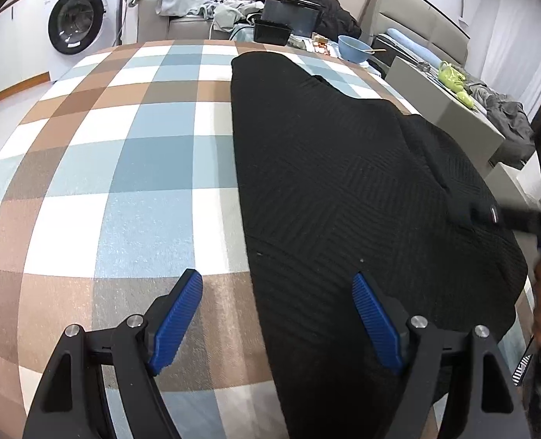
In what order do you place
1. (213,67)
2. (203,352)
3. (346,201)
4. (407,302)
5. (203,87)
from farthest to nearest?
(213,67) > (203,87) > (346,201) > (407,302) > (203,352)

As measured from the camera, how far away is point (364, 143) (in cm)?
23.4

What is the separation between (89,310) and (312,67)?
0.514 meters

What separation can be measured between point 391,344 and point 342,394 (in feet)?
0.219

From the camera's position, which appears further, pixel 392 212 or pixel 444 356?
pixel 392 212

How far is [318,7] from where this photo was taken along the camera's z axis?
35.63 inches

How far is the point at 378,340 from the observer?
7.9 centimetres

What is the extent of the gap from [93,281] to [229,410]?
0.108m

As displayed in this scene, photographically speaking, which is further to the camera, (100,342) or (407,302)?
(407,302)

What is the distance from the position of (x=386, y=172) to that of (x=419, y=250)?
0.277 feet

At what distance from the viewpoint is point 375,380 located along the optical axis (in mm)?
111

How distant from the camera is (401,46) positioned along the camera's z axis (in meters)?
1.990

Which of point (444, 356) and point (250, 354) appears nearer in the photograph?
point (444, 356)

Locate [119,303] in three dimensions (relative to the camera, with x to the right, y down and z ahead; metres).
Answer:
(-0.088, 0.050, 0.113)

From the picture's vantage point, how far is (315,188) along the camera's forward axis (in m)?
0.180

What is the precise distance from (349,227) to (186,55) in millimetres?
407

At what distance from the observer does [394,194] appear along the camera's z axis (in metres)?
0.197

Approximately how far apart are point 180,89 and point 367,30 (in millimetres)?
3425

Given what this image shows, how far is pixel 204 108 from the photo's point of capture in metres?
0.241

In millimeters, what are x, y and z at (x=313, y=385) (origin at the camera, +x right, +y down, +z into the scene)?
(23, 92, 108)

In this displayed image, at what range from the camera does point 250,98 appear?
23.6 centimetres

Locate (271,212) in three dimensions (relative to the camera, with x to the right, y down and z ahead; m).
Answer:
(0.000, -0.005, 0.162)

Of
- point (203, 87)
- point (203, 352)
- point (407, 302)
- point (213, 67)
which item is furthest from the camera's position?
point (213, 67)
